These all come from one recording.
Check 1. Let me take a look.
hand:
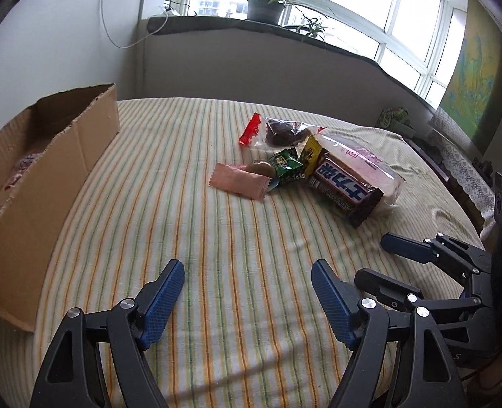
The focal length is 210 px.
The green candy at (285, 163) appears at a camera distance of one hundred ninety-one millimetres.
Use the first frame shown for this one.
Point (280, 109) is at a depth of three hundred forty-one millimetres.
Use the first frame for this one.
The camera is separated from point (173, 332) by eighty-seven millimetres.
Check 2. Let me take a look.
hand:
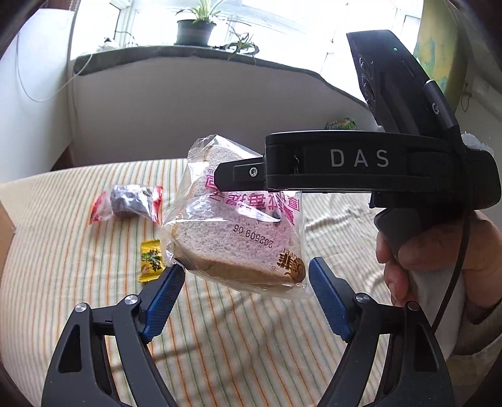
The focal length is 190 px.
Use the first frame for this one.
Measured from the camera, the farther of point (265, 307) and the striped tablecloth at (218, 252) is the striped tablecloth at (218, 252).
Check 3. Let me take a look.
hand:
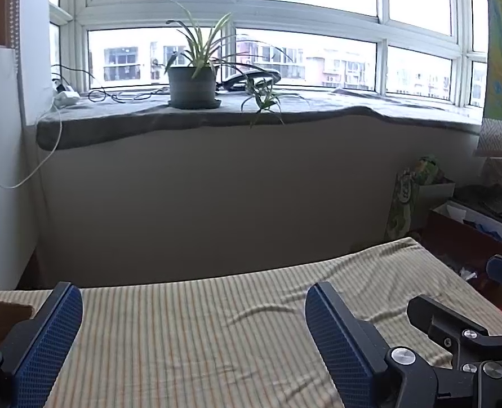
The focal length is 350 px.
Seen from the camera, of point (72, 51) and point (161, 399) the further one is point (72, 51).
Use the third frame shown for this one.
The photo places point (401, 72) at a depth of one thousand eight hundred eight millimetres.
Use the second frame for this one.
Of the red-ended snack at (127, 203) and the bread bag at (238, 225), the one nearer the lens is the bread bag.
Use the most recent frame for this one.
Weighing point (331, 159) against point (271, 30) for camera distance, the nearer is point (331, 159).
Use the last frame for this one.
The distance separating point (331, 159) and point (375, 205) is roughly two hundred fifty-four millimetres.
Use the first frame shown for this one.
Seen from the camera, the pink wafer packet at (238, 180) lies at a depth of one hundred seventy millimetres.
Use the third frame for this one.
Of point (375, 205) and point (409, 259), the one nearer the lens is point (409, 259).
